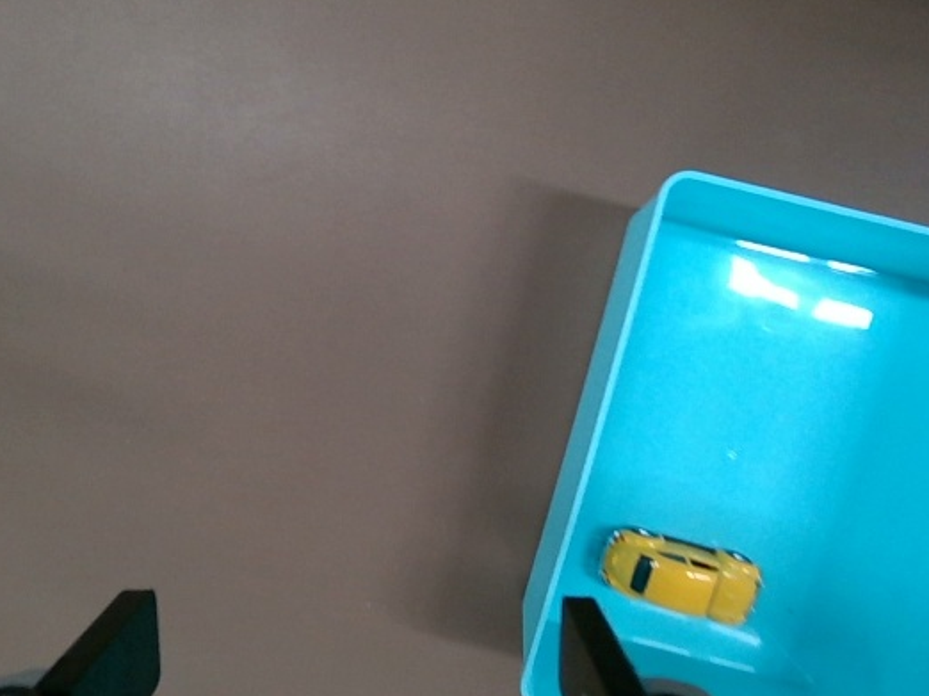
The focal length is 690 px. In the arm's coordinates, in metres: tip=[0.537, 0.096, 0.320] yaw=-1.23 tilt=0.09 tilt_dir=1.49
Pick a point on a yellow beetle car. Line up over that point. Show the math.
Yellow beetle car: at (687, 579)
Where the gripper would land: (428, 407)
Offset right in the image ≈ 0.174 m
Offset up in the image ≈ -0.111 m
Image right, in the arm's axes = (cos(yaw), sin(yaw)) = (cos(-1.23), sin(-1.23)) = (0.334, -0.942)
Image up, in the arm's axes = (-sin(yaw), cos(yaw)) = (0.942, 0.334)
Move = offset right × image right + offset up × image up = 0.174 × (0.334, -0.942) + (-0.111) × (0.942, 0.334) = (-0.046, -0.201) m
Goal = tip + move = (0.537, 0.096) + (-0.046, -0.201) = (0.491, -0.105) m
Distance to move = √((-0.046)² + (-0.201)²) = 0.206 m
Lined up before moving (within 0.02 m)? 0.206 ≥ 0.02, so no
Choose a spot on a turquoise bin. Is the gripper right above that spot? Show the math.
Turquoise bin: at (775, 412)
Where the gripper would land: (428, 407)
Offset right in the image ≈ 0.239 m
Offset up in the image ≈ -0.003 m
Image right, in the arm's axes = (cos(yaw), sin(yaw)) = (cos(-1.23), sin(-1.23)) = (0.334, -0.942)
Image up, in the arm's axes = (-sin(yaw), cos(yaw)) = (0.942, 0.334)
Move = offset right × image right + offset up × image up = 0.239 × (0.334, -0.942) + (-0.003) × (0.942, 0.334) = (0.077, -0.226) m
Goal = tip + move = (0.537, 0.096) + (0.077, -0.226) = (0.614, -0.130) m
Distance to move = √(0.077² + (-0.226)²) = 0.239 m
Lined up (within 0.02 m)? 0.239 ≥ 0.02, so no
